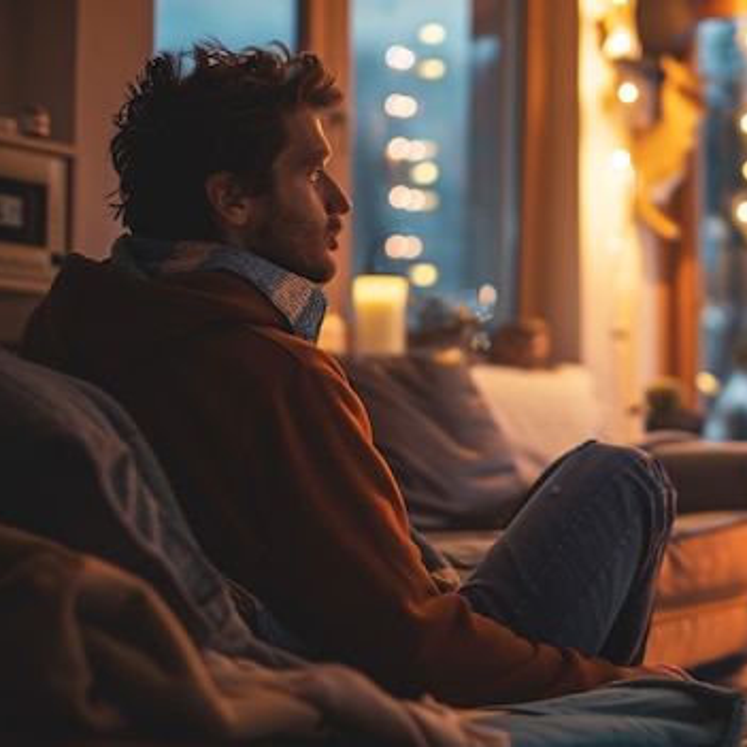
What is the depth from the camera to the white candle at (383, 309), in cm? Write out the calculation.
Edges: (380, 273), (380, 354)
Physical span parallel to the image plane ≈ 20.8 cm
Span in the image = 354 − 273 = 81 px
Focal length ≈ 1610 px
Depth = focal length × physical span / span in the image = 1610 × 20.8 / 81 = 413.4 cm
